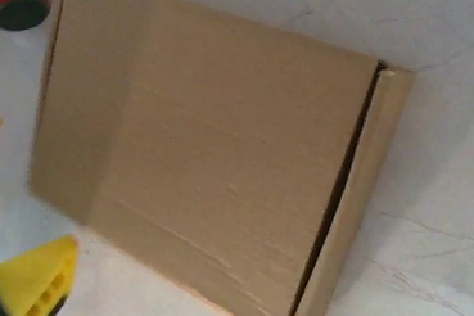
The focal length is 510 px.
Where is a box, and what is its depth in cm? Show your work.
Pixel: (217, 140)
Edges: (151, 266), (241, 18)
Span in the image = √((241 − 151)² + (266 − 18)²) = 264 px
Actual span ≈ 13.3 cm
Depth = focal length × actual span ÷ span in the image = 510 × 13.3 ÷ 264 = 25.7 cm
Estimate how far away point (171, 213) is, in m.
0.256
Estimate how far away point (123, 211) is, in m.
0.273
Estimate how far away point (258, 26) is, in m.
0.217
